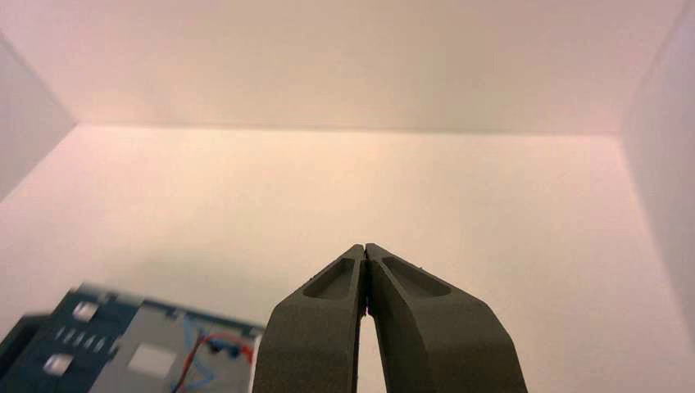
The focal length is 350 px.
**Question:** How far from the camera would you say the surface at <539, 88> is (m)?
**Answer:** 0.54 metres

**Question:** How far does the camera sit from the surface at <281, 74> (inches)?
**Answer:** 24 inches

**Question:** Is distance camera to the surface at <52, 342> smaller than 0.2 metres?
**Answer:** Nope

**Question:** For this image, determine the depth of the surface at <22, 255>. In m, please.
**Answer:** 0.61 metres

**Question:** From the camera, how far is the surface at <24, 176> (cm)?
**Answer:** 74 centimetres

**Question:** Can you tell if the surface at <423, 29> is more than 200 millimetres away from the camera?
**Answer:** Yep

